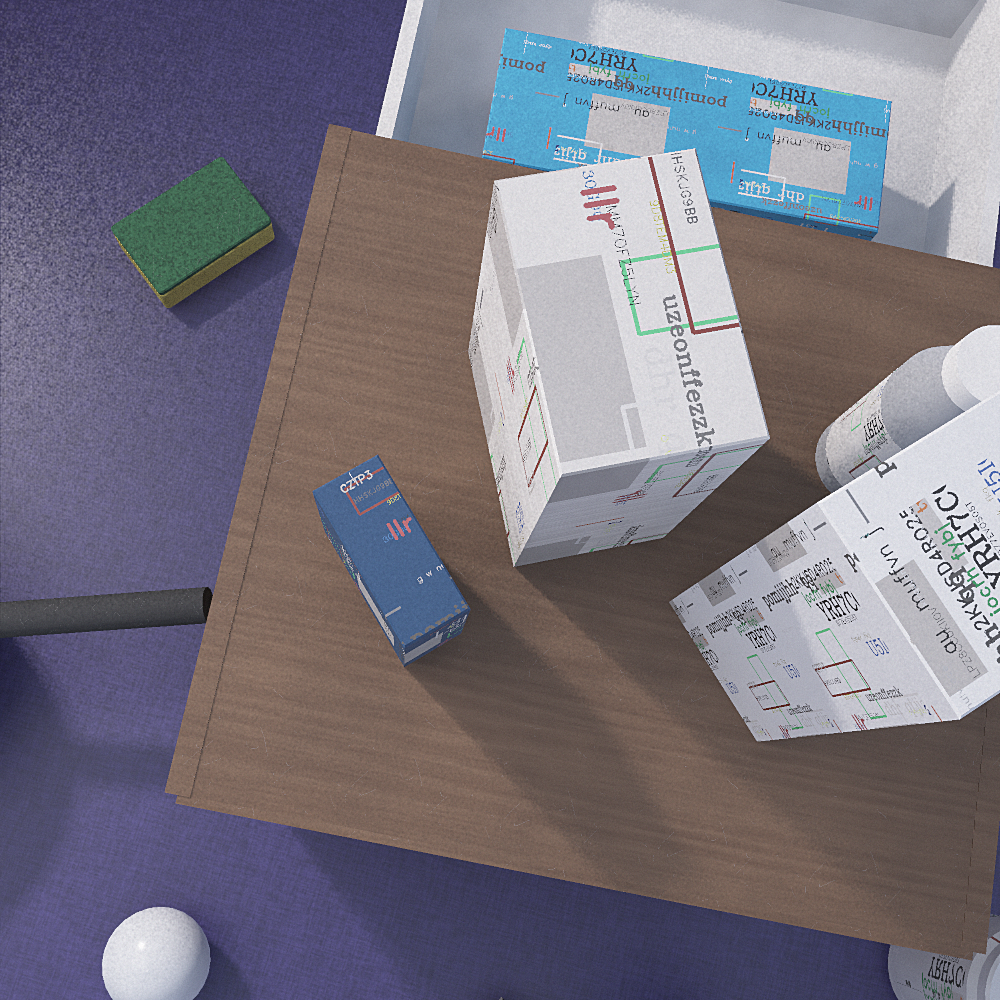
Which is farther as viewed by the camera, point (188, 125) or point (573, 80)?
point (188, 125)

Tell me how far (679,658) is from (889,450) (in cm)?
12.8

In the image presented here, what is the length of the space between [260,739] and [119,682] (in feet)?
1.264

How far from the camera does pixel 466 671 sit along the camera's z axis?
1.822 feet

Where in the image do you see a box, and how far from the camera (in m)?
[868, 596], 0.367 m

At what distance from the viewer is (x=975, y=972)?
0.761 metres

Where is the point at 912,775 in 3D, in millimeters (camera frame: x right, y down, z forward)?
(179, 119, 560)

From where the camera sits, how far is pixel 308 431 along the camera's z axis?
57.3 cm

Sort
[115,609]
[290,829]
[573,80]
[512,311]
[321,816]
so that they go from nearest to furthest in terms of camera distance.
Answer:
[512,311], [321,816], [573,80], [115,609], [290,829]

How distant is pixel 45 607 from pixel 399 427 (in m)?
0.317

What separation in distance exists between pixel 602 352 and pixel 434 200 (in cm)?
22.3

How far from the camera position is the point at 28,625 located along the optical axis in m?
0.774

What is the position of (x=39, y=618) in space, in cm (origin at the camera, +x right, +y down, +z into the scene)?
(-27.5, 7.1, 77.2)

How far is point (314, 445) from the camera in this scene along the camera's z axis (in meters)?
0.571

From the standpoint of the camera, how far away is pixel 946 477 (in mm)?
368

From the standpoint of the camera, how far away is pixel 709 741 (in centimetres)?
55.7

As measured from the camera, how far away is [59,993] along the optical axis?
847 millimetres

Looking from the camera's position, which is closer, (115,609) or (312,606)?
(312,606)
